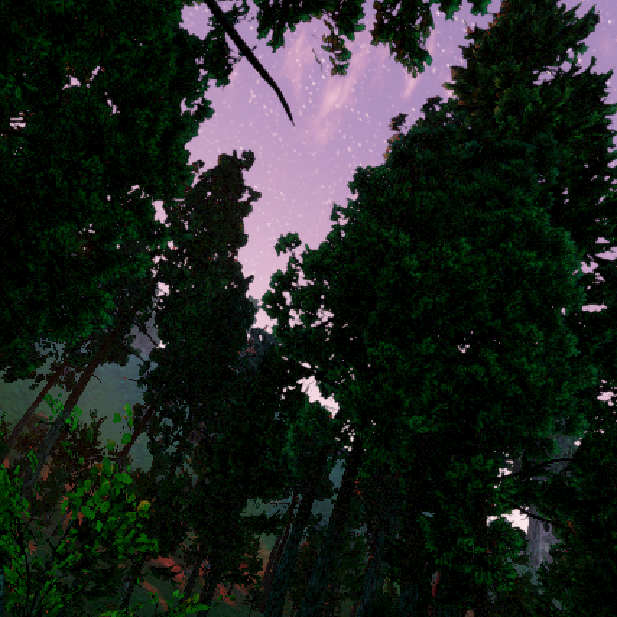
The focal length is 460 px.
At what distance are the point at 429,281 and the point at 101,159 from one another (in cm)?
1364

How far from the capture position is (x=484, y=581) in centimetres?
1634

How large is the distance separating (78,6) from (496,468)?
2256 centimetres

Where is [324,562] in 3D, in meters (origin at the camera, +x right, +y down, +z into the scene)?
(0.47, 9.96, 18.89)

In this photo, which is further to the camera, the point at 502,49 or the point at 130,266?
the point at 502,49

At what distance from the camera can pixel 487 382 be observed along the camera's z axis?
56.7 feet

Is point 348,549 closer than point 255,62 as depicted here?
No

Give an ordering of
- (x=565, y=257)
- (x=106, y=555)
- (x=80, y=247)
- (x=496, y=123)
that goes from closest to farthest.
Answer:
(x=80, y=247), (x=565, y=257), (x=106, y=555), (x=496, y=123)

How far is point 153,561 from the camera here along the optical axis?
5367 cm

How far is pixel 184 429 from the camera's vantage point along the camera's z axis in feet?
135

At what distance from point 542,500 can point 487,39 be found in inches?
1529

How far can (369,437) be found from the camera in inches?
733

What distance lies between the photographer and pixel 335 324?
2412cm

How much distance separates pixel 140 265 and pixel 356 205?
570 inches

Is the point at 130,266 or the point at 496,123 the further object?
the point at 496,123

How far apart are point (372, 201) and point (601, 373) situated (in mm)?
15087

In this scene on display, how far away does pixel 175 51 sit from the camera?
1559 cm

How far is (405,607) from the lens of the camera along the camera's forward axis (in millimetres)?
16909

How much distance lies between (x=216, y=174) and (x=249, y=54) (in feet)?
144

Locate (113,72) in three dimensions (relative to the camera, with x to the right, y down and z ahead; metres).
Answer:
(-5.78, -6.97, 12.71)

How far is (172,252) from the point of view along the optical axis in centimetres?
4328

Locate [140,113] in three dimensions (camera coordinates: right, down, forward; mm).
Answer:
(-4657, -5404, 12033)

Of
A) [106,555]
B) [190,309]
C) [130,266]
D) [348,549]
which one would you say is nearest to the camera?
[130,266]
